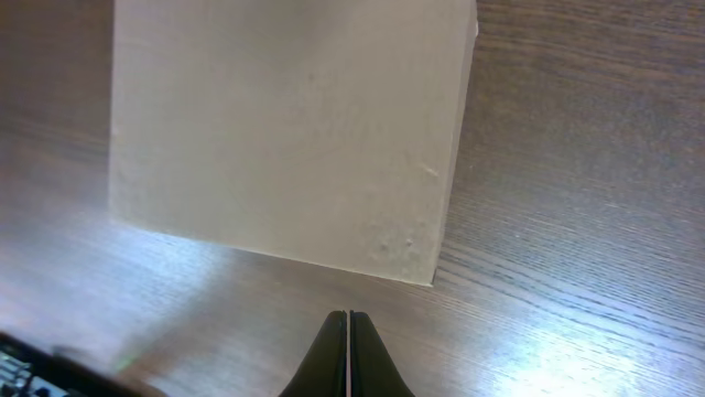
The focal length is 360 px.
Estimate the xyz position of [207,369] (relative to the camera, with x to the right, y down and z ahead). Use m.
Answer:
(-0.164, 0.199, 0.410)

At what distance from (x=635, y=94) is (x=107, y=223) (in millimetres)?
494

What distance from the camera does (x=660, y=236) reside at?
0.241 m

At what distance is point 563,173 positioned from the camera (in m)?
0.249

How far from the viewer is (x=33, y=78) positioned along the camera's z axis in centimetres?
37.5

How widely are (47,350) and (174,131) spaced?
1.619ft

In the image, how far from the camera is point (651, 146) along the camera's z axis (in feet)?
0.755

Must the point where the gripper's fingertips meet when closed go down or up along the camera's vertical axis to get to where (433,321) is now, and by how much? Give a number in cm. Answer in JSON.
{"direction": "down", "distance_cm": 7.2}

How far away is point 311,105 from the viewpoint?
184mm

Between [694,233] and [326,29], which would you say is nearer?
[326,29]

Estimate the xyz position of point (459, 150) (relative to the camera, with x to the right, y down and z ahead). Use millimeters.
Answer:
(82, -35, 267)

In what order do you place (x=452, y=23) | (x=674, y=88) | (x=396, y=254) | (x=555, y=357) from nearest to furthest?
(x=452, y=23) < (x=396, y=254) < (x=674, y=88) < (x=555, y=357)

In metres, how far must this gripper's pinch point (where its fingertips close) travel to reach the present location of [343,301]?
0.244

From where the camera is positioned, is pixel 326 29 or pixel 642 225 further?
pixel 642 225

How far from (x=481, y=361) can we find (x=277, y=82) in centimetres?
27.8

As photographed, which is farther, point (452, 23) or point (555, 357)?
point (555, 357)

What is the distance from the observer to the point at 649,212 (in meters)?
0.240

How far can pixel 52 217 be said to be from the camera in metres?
0.422

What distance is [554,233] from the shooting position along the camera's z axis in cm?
26.1

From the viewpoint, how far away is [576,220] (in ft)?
0.834

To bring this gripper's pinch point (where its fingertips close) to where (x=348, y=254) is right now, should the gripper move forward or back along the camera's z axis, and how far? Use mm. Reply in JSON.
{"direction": "forward", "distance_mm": 104}

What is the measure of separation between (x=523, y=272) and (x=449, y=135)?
6.48 inches

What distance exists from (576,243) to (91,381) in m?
0.605

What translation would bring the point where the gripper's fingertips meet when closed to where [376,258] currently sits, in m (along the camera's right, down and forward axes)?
(0.015, -0.002, 0.100)

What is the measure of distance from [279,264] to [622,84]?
300 mm

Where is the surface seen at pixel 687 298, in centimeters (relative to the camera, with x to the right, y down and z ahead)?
(23.5, 7.0, 24.6)

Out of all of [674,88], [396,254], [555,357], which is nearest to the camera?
[396,254]
